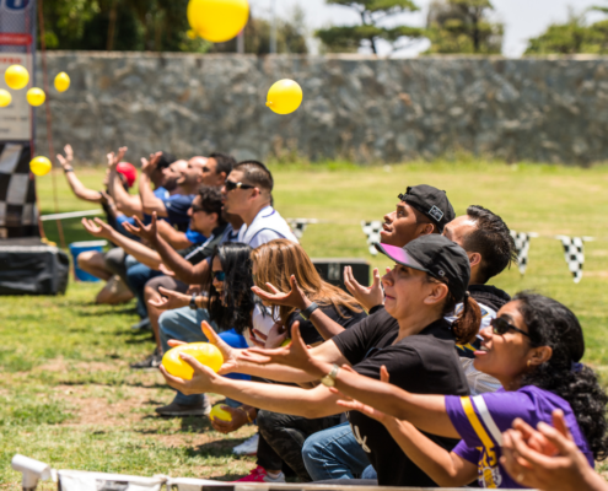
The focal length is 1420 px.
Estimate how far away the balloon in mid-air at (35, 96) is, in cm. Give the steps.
Edges: (26, 96), (45, 96)
True size ≈ 20.9 cm
Apparent size = 45 − 26 = 19 px
Distance from the camera = focal length × true size ÷ apparent size = 1420 × 20.9 ÷ 19 = 1562.0 cm
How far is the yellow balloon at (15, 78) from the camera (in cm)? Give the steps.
Edges: (16, 64), (16, 89)
True size ≈ 25.7 cm
Apparent size = 89 − 64 = 25 px
Distance from the camera = focal length × true size ÷ apparent size = 1420 × 25.7 ÷ 25 = 1459.8 cm
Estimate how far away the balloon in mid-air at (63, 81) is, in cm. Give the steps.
Edges: (62, 71), (62, 91)
True size ≈ 21.1 cm
Apparent size = 91 − 71 = 20 px
Distance from the camera = focal length × true size ÷ apparent size = 1420 × 21.1 ÷ 20 = 1498.1 cm
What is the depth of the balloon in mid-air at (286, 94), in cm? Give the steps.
Edges: (266, 96), (302, 96)
True size ≈ 22.5 cm
Apparent size = 302 − 266 = 36 px
Distance from the camera = focal length × true size ÷ apparent size = 1420 × 22.5 ÷ 36 = 887.5 cm
